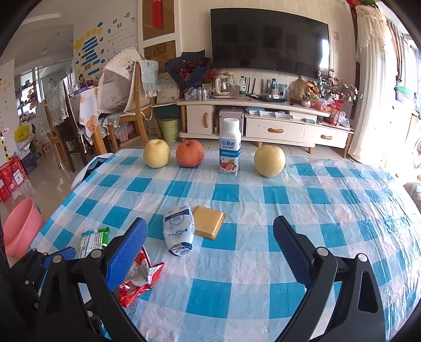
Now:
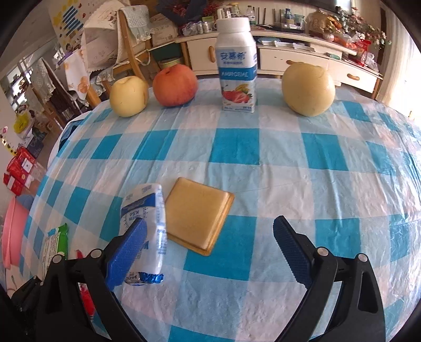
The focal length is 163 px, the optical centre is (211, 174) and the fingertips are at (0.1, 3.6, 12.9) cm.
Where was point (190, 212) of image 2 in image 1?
[205, 220]
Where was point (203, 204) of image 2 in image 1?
[211, 216]
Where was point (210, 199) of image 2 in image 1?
[214, 214]
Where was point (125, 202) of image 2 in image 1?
[167, 214]
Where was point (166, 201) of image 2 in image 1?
[193, 214]
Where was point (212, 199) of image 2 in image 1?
[215, 215]
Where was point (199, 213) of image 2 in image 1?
[209, 221]
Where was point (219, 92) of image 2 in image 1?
[217, 162]
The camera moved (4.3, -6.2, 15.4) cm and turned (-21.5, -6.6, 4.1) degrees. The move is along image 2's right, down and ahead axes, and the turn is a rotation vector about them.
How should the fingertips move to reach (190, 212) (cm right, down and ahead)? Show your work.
Match in image 1: (205, 220)
Lens distortion: small
With the camera's turn undone = (205, 220) rotated by (21.5, 6.6, -4.1) degrees = (225, 157)
Disparity in y = 157 - 212 = -55 px
Pixels from centre = 157 - 174 = -17 px
Depth = (focal length * move down - pixels from centre * move ahead) / disparity = (163 * (-6.2) - (-17) * 15.4) / (-55) = (-1010.6 - (-261.8)) / (-55) = -748.8 / (-55) = 13.6 cm
Right of the camera = (x - centre x) * depth / focal length = (190 - 211) * 13.6 / 163 = -1.8 cm
Down from the camera = (y - centre y) * depth / focal length = (212 - 174) * 13.6 / 163 = 3.2 cm
From the fingertips = (right, down, depth) - fingertips = (-1.8, 3.2, 13.6) - (0.1, 3.6, 12.9) = (-1.9, -0.4, 0.7) cm
If I closed now, would that point be between the fingertips? maybe
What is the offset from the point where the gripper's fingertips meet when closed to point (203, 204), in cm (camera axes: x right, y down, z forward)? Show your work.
Match in image 1: (211, 216)
Lens distortion: small
With the camera's turn undone = (211, 216) rotated by (21.5, 6.6, -4.1) degrees = (231, 153)
Disparity in y = 153 - 204 = -51 px
Pixels from centre = 153 - 174 = -21 px
Depth = (focal length * move down - pixels from centre * move ahead) / disparity = (163 * (-6.2) - (-21) * 15.4) / (-51) = (-1010.6 - (-323.4)) / (-51) = -687.2 / (-51) = 13.5 cm
Right of the camera = (x - centre x) * depth / focal length = (203 - 211) * 13.5 / 163 = -0.7 cm
Down from the camera = (y - centre y) * depth / focal length = (204 - 174) * 13.5 / 163 = 2.5 cm
From the fingertips = (right, down, depth) - fingertips = (-0.7, 2.5, 13.5) - (0.1, 3.6, 12.9) = (-0.8, -1.1, 0.6) cm
If I closed now, would that point be between the fingertips? maybe
